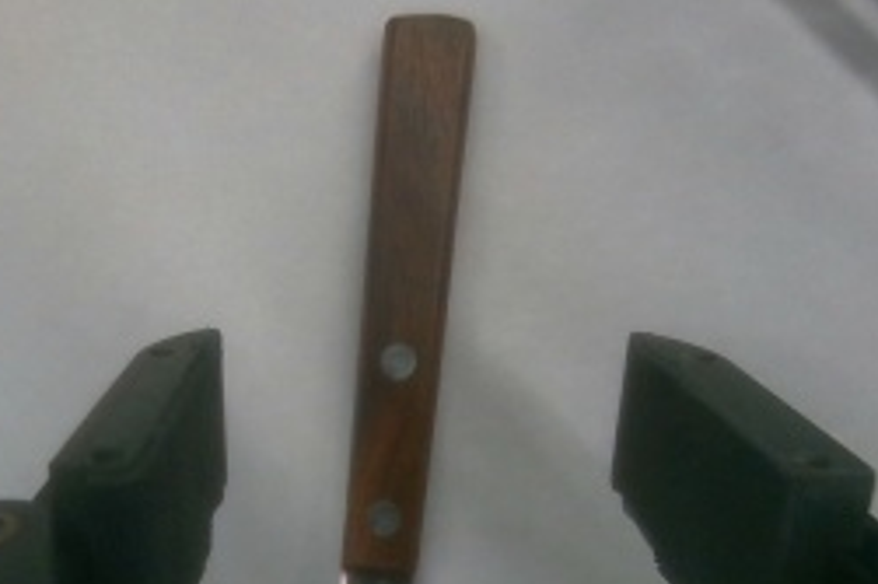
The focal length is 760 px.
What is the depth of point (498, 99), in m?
0.142
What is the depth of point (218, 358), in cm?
10.6
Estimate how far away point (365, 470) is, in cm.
13.2
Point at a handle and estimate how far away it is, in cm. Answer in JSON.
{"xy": [428, 40], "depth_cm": 13.3}
